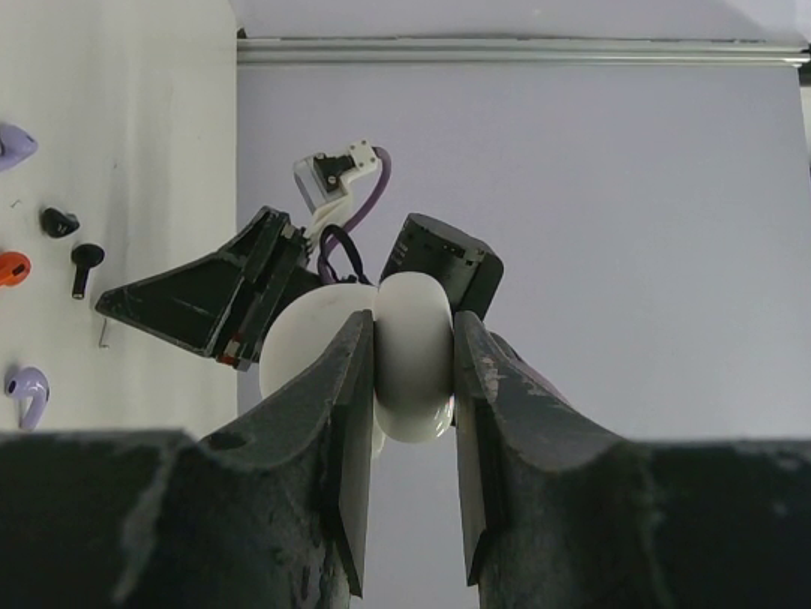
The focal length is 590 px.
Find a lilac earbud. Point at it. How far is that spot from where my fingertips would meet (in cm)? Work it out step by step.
Where the fingertips would meet: pixel (413, 323), depth ~ 14.9 cm
Lilac earbud: pixel (18, 144), depth ~ 27.5 cm
Forward = object depth - fingertip depth = 27.5 - 14.9 = 12.6 cm
Right of the fingertips ~ -19.0 cm
Down from the fingertips ~ -6.8 cm
Distance = sqrt(forward**2 + right**2 + down**2) = sqrt(12.6**2 + (-19.0)**2 + (-6.8)**2) = 23.8 cm
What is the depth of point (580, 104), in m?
0.934
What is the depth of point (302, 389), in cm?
9.4
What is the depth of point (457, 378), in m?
0.128
